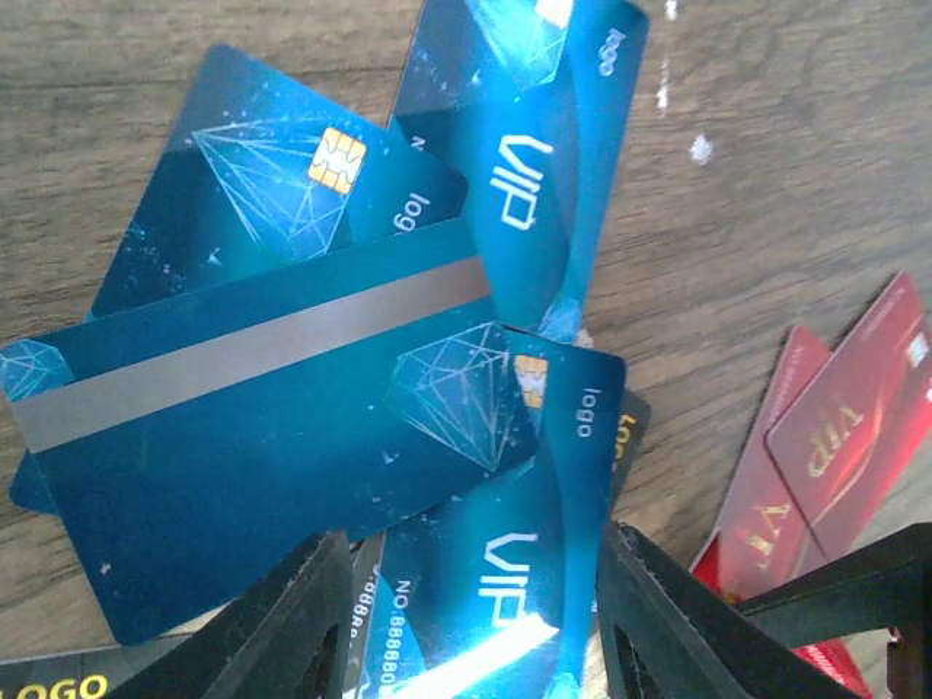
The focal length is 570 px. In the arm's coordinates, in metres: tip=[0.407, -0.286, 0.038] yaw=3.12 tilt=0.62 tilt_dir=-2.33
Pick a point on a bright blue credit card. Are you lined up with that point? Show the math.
Bright blue credit card: at (487, 583)
Spot straight below the gripper: (425, 525)
Error right in the picture ≈ 0.013 m
Error up in the picture ≈ -0.015 m
Picture right, in the arm's axes = (cos(yaw), sin(yaw)) = (cos(3.12), sin(3.12)) = (-1.000, 0.022)
Picture up, in the arm's axes = (-sin(yaw), cos(yaw)) = (-0.022, -1.000)
Move = error right × picture right + error up × picture up = 0.013 × (-1.000, 0.022) + (-0.015) × (-0.022, -1.000) = (-0.013, 0.015) m
Target = tip + move = (0.407, -0.286) + (-0.013, 0.015) = (0.394, -0.271) m
Distance to move = √((-0.013)² + 0.015²) = 0.01985 m
Lined up (within 0.02 m)? 0.01985 < 0.02, so yes
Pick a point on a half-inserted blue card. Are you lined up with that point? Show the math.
Half-inserted blue card: at (214, 425)
Spot straight below the gripper: (425, 525)
Error right in the picture ≈ -0.040 m
Error up in the picture ≈ 0.023 m
Picture right, in the arm's axes = (cos(yaw), sin(yaw)) = (cos(3.12), sin(3.12)) = (-1.000, 0.022)
Picture up, in the arm's axes = (-sin(yaw), cos(yaw)) = (-0.022, -1.000)
Move = error right × picture right + error up × picture up = -0.040 × (-1.000, 0.022) + 0.023 × (-0.022, -1.000) = (0.039, -0.024) m
Target = tip + move = (0.407, -0.286) + (0.039, -0.024) = (0.446, -0.310) m
Distance to move = √(0.039² + (-0.024)²) = 0.046 m
Lined up (within 0.02 m)? 0.046 ≥ 0.02, so no
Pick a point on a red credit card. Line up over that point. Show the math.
Red credit card: at (849, 436)
Spot straight below the gripper: (425, 525)
Error right in the picture ≈ 0.142 m
Error up in the picture ≈ 0.008 m
Picture right, in the arm's axes = (cos(yaw), sin(yaw)) = (cos(3.12), sin(3.12)) = (-1.000, 0.022)
Picture up, in the arm's axes = (-sin(yaw), cos(yaw)) = (-0.022, -1.000)
Move = error right × picture right + error up × picture up = 0.142 × (-1.000, 0.022) + 0.008 × (-0.022, -1.000) = (-0.142, -0.005) m
Target = tip + move = (0.407, -0.286) + (-0.142, -0.005) = (0.265, -0.291) m
Distance to move = √((-0.142)² + (-0.005)²) = 0.142 m
Lined up before moving (within 0.02 m)? 0.142 ≥ 0.02, so no
